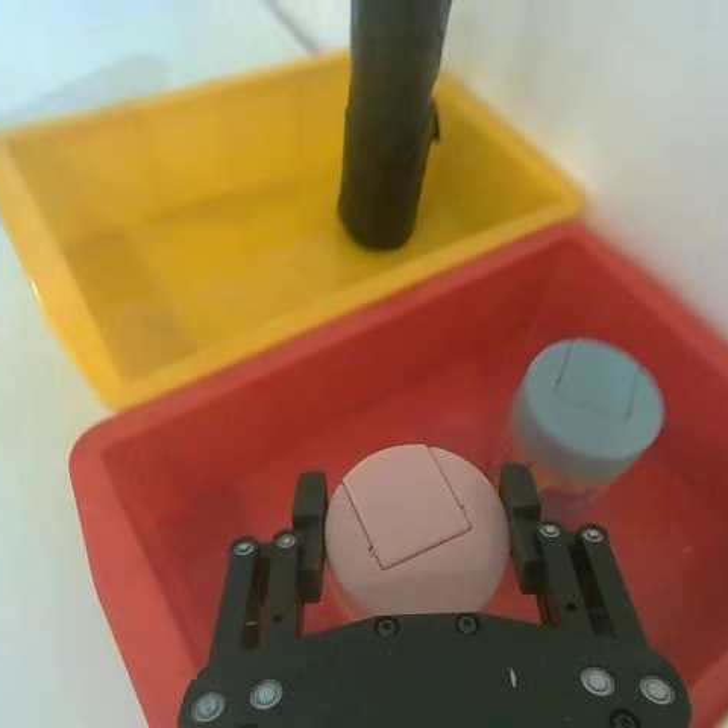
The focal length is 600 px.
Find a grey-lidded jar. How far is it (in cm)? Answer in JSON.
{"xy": [586, 416], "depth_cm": 20.1}
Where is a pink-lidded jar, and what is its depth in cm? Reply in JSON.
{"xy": [408, 531], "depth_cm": 15.6}
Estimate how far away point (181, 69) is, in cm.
43.3
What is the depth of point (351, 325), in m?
0.233
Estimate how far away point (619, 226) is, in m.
0.285
